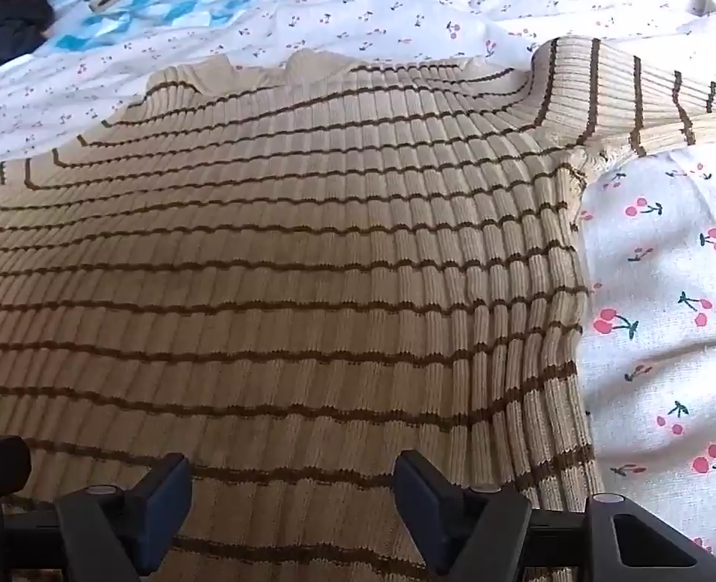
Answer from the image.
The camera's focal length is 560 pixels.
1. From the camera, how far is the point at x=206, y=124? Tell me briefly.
38.5 cm, roughly.
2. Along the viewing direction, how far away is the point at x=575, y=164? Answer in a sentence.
The camera is 26.2 cm from the point at x=575, y=164.
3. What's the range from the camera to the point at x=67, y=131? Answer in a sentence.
I'd estimate 46.3 cm.
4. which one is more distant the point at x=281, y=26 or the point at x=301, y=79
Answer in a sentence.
The point at x=281, y=26 is farther.
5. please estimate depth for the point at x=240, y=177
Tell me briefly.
Estimated at 32.6 cm.
